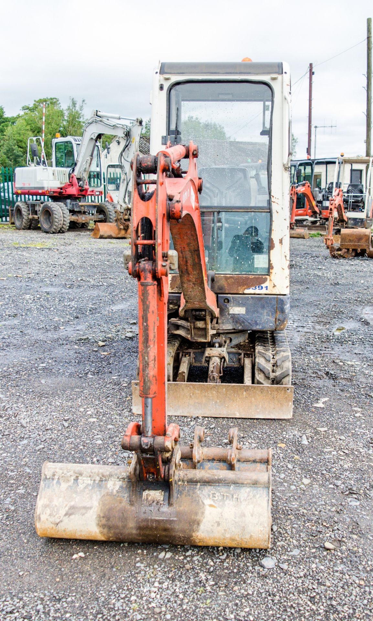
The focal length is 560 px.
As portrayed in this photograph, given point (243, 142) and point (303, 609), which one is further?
point (243, 142)

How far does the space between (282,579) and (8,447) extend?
215cm

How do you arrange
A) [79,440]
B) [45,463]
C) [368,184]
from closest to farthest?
1. [45,463]
2. [79,440]
3. [368,184]

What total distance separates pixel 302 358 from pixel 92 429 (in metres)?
2.73

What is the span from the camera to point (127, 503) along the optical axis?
2.79 m

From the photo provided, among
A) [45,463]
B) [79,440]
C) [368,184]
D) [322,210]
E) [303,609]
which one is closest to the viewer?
[303,609]

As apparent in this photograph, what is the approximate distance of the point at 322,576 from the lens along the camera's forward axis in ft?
8.64

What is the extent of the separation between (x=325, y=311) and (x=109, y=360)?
4.05 metres

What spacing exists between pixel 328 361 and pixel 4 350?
3536mm

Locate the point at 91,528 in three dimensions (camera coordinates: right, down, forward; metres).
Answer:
(-0.47, 1.07, 2.78)

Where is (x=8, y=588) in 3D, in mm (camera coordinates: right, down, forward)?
(-809, 1264, 2555)

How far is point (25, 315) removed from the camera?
7.87 metres

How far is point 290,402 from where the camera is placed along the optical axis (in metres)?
4.23

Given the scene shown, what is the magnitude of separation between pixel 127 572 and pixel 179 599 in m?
0.30

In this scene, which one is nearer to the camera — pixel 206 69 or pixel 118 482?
pixel 118 482

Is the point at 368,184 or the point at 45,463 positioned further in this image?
the point at 368,184

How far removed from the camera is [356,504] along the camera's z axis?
322 centimetres

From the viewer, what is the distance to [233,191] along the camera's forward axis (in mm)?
4617

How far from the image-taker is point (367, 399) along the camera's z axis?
4867mm

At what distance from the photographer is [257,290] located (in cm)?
454

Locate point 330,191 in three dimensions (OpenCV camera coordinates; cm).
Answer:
(614, -507, 2397)

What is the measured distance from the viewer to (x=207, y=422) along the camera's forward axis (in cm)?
434

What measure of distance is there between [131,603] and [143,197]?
1.84 metres
